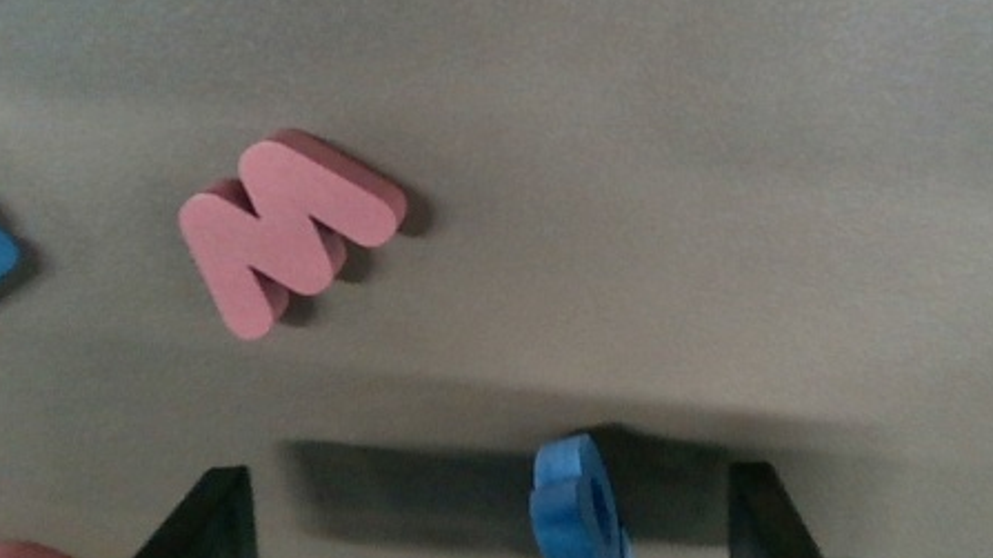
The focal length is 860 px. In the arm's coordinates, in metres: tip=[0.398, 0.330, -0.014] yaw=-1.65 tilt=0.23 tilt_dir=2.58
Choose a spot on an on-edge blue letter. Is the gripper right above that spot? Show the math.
On-edge blue letter: at (585, 534)
Spot straight below the gripper: (492, 481)
Gap right in the picture ≈ 0.019 m
Gap up in the picture ≈ 0.015 m (measured parallel to the ground, though from here the point appears below the landing spot)
Picture right, in the arm's axes = (cos(yaw), sin(yaw)) = (cos(-1.65), sin(-1.65)) = (-0.079, -0.997)
Picture up, in the arm's axes = (-sin(yaw), cos(yaw)) = (0.997, -0.079)
Move = gap right × picture right + gap up × picture up = 0.019 × (-0.079, -0.997) + 0.015 × (0.997, -0.079) = (0.013, -0.020) m
Goal = tip + move = (0.398, 0.330) + (0.013, -0.020) = (0.411, 0.310) m
Length of the move = √(0.013² + (-0.020)²) = 0.024 m
Lined up (within 0.02 m)? 0.024 ≥ 0.02, so no
